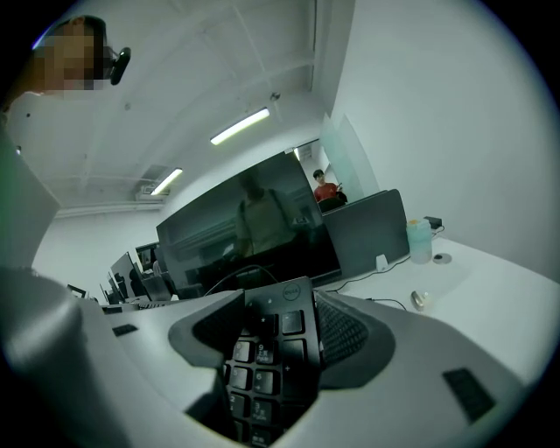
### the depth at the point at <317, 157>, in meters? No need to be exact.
Around 2.9 m.

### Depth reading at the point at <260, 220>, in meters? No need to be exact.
Around 0.3 m.

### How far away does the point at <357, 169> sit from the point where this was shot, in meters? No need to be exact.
Around 1.9 m.

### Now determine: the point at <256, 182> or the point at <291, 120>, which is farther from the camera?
The point at <291, 120>.

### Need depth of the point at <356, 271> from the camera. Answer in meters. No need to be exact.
Around 0.4 m.

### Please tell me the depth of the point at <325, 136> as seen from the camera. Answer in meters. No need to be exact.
Around 2.2 m.

